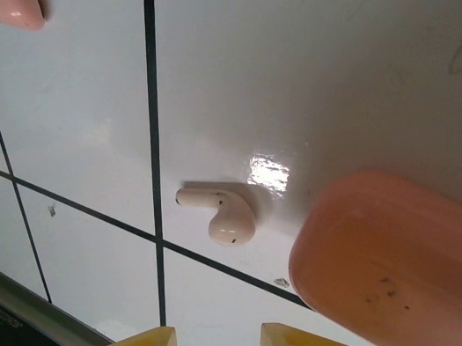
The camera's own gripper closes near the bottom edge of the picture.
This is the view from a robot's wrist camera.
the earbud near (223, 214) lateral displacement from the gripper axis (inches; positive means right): +0.1
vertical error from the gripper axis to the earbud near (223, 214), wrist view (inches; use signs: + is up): +0.8
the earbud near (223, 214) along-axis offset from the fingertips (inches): 1.4
